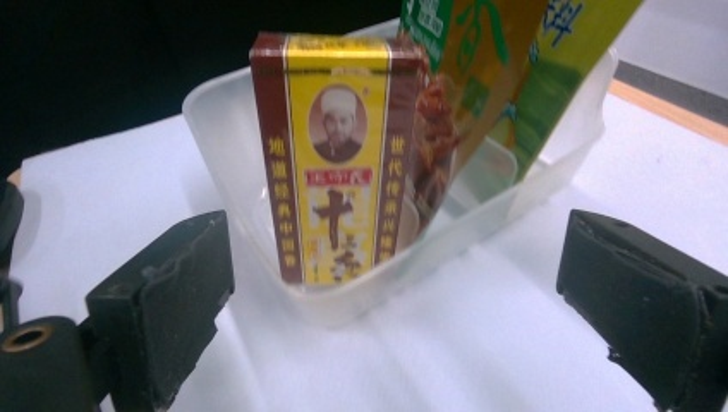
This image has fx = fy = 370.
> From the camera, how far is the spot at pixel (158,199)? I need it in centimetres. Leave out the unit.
29.2
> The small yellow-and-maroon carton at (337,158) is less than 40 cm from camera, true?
Yes
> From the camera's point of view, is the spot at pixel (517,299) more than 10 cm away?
Yes
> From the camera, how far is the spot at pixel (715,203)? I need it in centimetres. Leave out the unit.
24.7
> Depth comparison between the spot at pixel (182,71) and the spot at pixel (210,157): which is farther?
spot at pixel (182,71)
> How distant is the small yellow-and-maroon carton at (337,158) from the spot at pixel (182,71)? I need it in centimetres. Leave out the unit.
110.5
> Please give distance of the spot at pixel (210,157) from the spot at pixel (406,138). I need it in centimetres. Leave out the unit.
10.5
